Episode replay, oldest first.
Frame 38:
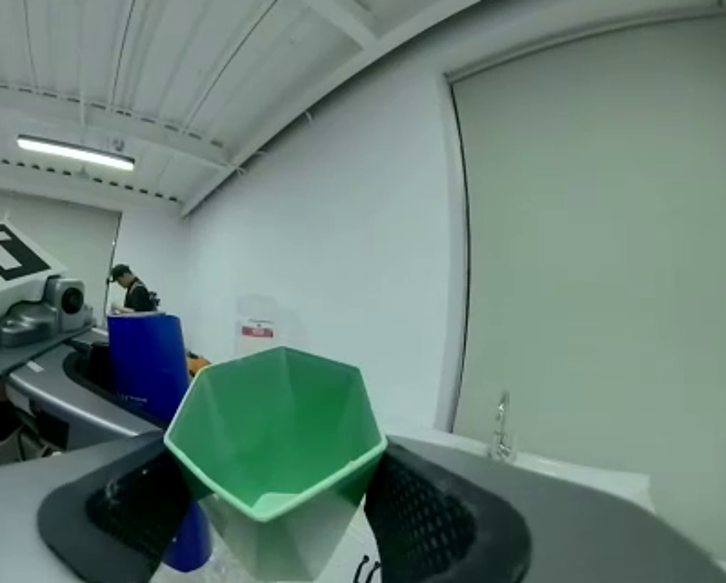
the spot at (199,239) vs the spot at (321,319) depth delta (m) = 1.62
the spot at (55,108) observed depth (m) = 1.08
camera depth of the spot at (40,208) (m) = 1.95
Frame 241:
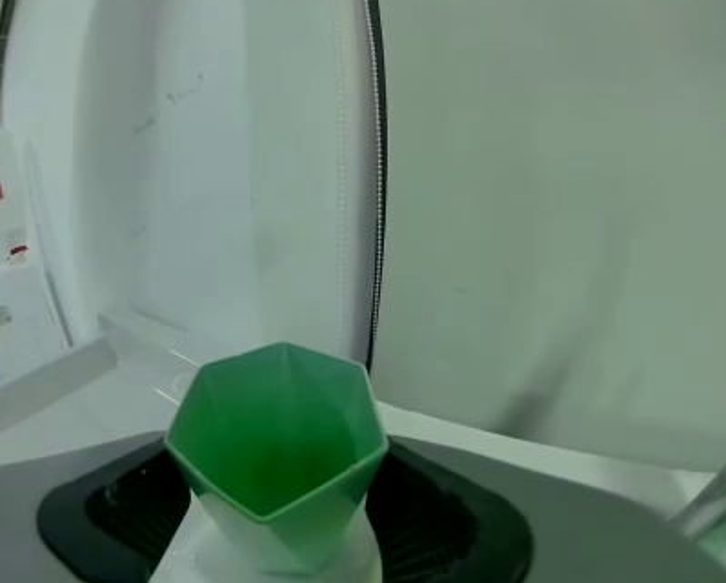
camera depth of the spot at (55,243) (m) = 0.41
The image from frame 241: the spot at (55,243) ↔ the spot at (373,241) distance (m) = 0.78
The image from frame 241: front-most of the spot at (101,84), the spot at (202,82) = spot at (202,82)
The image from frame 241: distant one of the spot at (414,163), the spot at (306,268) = spot at (414,163)
